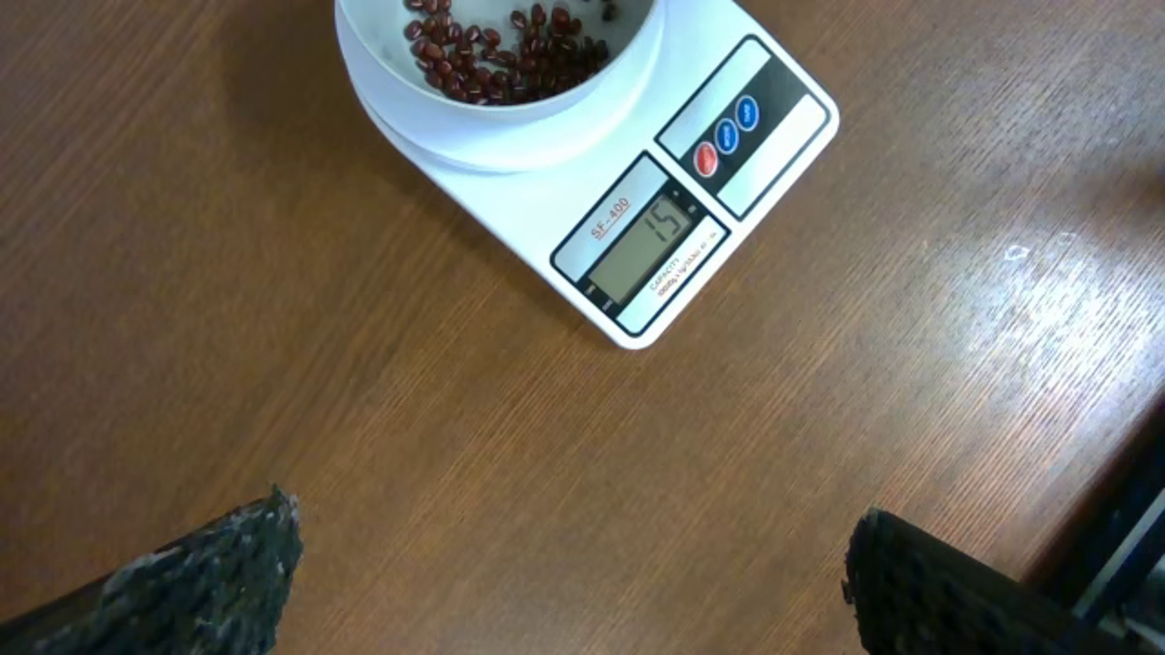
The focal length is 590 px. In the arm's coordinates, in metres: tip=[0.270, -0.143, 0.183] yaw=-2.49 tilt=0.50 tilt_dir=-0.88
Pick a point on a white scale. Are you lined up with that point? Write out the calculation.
White scale: pixel (648, 175)
Where the gripper would land: (590, 414)
Offset right in the picture ≈ 0.026 m
Offset up in the picture ≈ 0.111 m
Picture right, in the arm's axes = (cos(yaw), sin(yaw)) = (cos(-2.49), sin(-2.49)) = (-0.795, -0.606)
Picture up, in the arm's axes = (-sin(yaw), cos(yaw)) = (0.606, -0.795)
Move = offset right · picture right + offset up · picture up = 0.026 · (-0.795, -0.606) + 0.111 · (0.606, -0.795) = (0.047, -0.104) m
Goal = tip + move = (0.270, -0.143) + (0.047, -0.104) = (0.317, -0.247) m
Length of the move = √(0.047² + (-0.104)²) = 0.114 m
Lined up (within 0.02 m)? 0.114 ≥ 0.02, so no
